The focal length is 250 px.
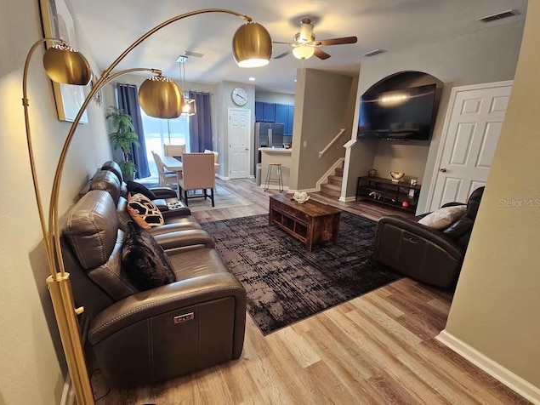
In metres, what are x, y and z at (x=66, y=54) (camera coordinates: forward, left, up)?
(0.96, 0.80, 0.58)

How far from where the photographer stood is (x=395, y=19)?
9.60 feet

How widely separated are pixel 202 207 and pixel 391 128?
148 inches

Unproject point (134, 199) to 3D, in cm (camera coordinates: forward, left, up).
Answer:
(244, 134, 3)

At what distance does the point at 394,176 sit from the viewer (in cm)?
490

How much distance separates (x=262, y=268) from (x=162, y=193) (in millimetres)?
1941

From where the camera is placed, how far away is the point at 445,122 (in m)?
3.77

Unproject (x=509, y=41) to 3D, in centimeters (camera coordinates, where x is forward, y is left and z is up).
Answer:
(303, -295, 198)

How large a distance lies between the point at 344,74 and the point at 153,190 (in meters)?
4.85

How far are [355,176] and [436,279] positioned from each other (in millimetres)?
3424

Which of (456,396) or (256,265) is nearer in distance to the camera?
(456,396)

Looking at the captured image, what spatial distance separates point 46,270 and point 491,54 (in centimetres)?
501

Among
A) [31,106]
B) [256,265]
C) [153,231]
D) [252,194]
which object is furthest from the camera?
[252,194]

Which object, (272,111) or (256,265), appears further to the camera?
(272,111)

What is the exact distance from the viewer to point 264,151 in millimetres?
6140

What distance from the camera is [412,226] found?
2.36 m

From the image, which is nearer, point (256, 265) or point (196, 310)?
point (196, 310)

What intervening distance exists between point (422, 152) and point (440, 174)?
3.19 ft

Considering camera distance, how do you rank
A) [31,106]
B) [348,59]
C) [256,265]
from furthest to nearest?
[348,59], [256,265], [31,106]

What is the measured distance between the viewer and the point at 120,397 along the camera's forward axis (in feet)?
4.33

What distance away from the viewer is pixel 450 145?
3.74 meters

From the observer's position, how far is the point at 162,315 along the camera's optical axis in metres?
1.23

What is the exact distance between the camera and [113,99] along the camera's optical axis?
620 cm
